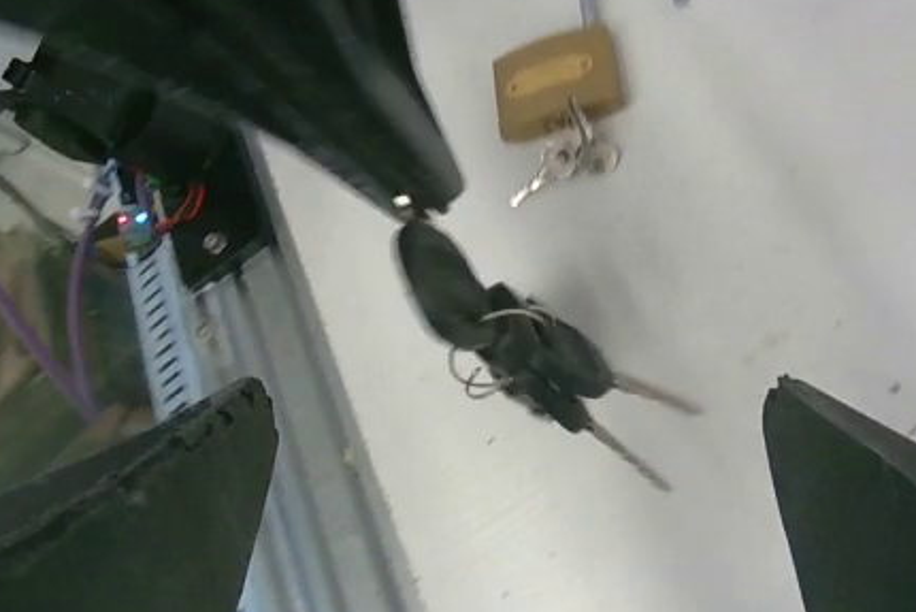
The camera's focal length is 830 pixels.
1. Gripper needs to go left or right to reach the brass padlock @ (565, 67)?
right
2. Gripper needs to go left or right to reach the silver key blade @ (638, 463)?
right
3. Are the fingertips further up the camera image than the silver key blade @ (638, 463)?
yes
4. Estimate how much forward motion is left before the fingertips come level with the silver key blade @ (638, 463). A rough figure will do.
approx. 4 inches
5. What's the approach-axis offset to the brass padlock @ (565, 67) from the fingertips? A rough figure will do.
approx. 11 inches
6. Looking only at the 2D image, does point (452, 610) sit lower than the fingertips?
yes
